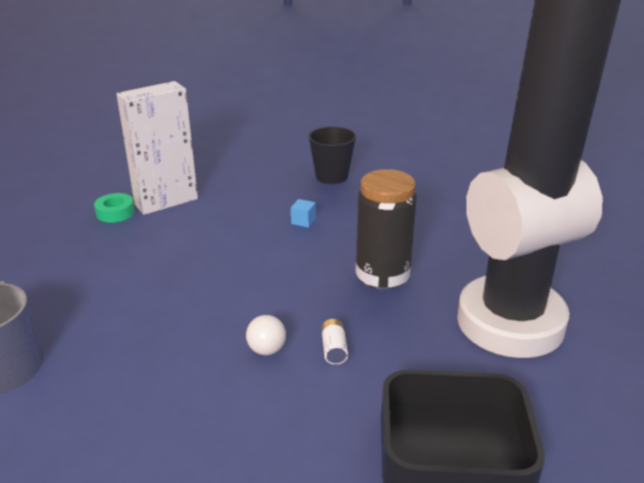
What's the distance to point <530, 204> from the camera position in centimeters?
69.6
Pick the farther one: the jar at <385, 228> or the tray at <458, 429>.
jar
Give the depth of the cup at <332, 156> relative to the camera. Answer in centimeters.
111.6
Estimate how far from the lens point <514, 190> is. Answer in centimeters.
69.6
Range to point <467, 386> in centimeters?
70.8
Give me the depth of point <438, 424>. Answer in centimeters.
70.1
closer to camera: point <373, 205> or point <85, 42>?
point <373, 205>
